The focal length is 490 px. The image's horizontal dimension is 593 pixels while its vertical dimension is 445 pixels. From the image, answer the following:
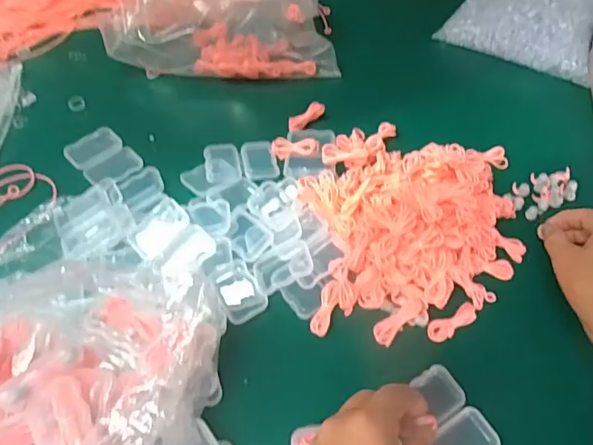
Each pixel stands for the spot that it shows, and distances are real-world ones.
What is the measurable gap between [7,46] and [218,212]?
0.406 metres

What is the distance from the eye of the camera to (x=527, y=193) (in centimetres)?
50.1

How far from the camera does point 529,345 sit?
20.50 inches

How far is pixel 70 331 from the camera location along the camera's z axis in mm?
375

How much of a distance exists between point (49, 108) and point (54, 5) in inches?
7.56

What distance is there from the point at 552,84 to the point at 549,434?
1.401 ft

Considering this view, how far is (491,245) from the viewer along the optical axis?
448 mm

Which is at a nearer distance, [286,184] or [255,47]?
[286,184]

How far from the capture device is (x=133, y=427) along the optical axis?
0.291m

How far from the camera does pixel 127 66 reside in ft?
2.134

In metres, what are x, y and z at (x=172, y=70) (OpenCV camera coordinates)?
(-0.155, -0.193, 0.630)

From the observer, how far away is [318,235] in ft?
1.507

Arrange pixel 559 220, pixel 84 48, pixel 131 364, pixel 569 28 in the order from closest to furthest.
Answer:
1. pixel 131 364
2. pixel 559 220
3. pixel 569 28
4. pixel 84 48

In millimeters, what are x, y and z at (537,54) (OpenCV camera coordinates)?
(316, -220, 614)

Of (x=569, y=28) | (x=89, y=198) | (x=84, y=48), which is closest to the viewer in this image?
(x=89, y=198)

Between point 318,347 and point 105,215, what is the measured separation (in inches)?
9.49

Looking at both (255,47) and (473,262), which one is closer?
(473,262)

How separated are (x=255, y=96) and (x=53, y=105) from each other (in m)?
0.240

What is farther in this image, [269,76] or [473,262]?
[269,76]

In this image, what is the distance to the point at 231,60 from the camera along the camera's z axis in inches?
24.14

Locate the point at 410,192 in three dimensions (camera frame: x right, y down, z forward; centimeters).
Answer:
(10.5, -2.7, 43.9)

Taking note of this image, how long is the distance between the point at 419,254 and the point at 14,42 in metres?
0.592

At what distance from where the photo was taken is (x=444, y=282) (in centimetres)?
42.4
